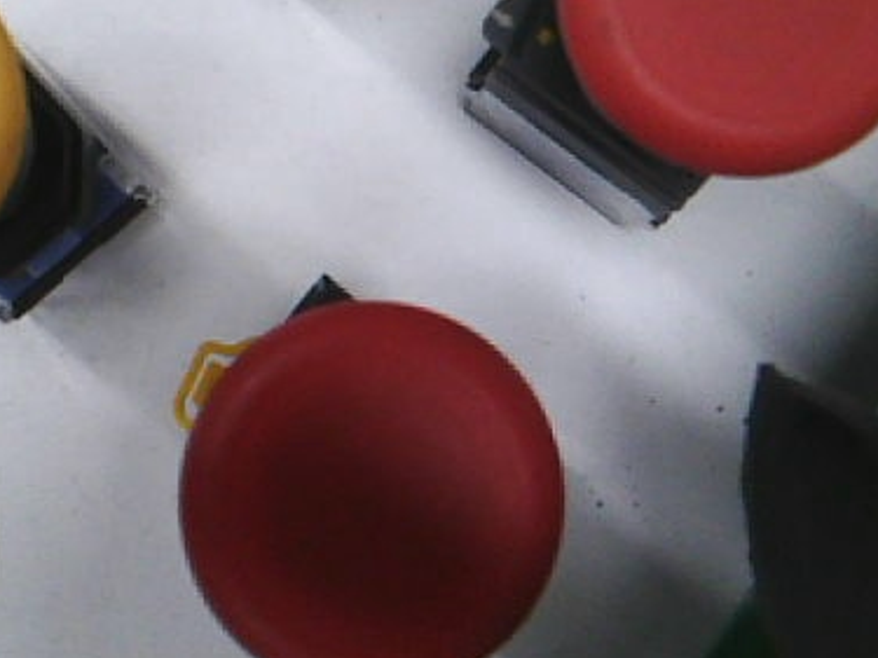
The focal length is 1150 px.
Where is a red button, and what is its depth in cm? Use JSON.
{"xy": [375, 499], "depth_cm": 11.3}
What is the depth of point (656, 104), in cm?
11.7
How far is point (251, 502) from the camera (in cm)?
11.2
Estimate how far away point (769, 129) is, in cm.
11.6
